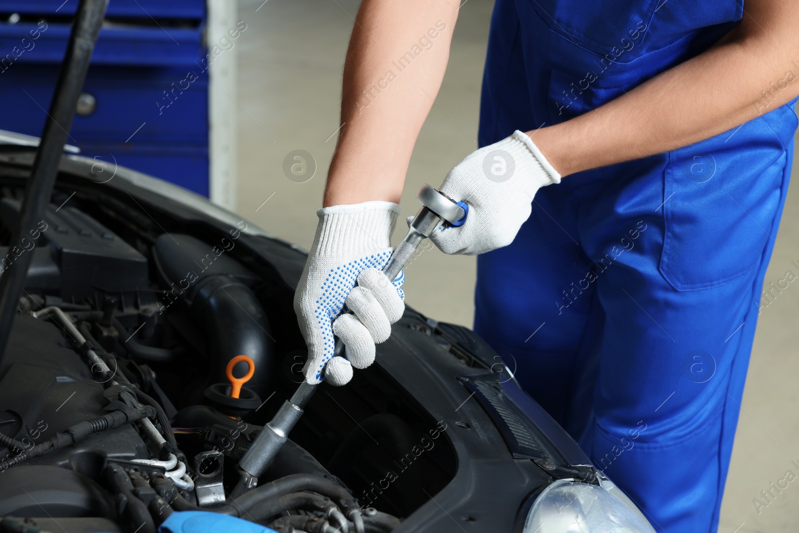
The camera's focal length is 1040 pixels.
distance from camera to the white knitted glove at pixel (337, 287): 1020 millimetres
the glove cuff at pixel (355, 227) max extent: 85 millimetres
the glove cuff at pixel (355, 227) depth estimate: 1021 millimetres
true width of the white knitted glove at pixel (337, 287): 102 millimetres
